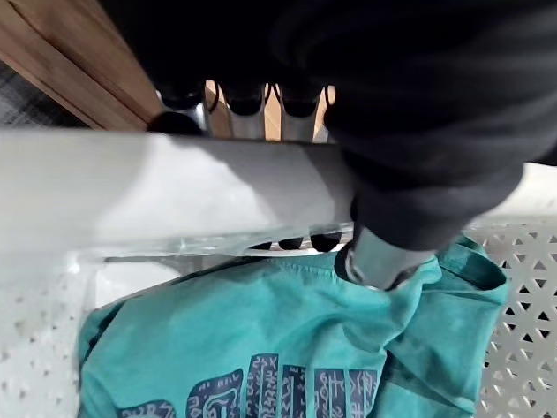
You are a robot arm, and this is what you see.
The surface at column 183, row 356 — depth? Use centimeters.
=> 15.8
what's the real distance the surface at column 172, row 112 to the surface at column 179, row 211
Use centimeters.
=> 5.0
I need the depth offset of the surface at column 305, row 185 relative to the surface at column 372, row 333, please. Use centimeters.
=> -11.0
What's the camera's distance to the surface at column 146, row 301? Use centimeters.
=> 16.9
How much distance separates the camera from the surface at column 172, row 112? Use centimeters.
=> 10.0
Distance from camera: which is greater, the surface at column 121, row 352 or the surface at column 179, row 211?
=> surface at column 121, row 352
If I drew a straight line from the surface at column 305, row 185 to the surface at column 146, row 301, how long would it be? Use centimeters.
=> 14.8
